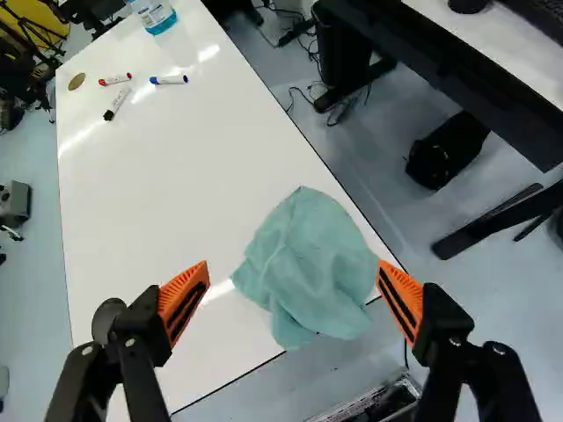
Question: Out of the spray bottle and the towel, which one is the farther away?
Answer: spray bottle

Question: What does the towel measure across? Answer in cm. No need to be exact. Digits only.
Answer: 18

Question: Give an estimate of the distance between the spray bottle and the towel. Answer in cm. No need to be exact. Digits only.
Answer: 87

